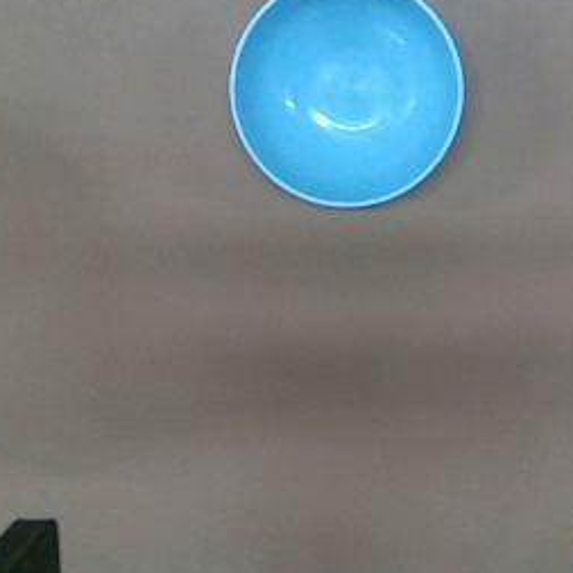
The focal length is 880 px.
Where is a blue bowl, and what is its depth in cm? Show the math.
Position in the image: (349, 66)
Opposite edges: (264, 7), (429, 172)
Span in pixels = sqrt((429 - 264)^2 + (172 - 7)^2) = 233 px
True span: about 13.5 cm
Distance from the camera = focal length * true span / span in pixels = 880 * 13.5 / 233 = 51.0 cm
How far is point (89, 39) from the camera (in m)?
0.552
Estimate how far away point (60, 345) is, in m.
0.599
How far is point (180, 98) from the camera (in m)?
0.559
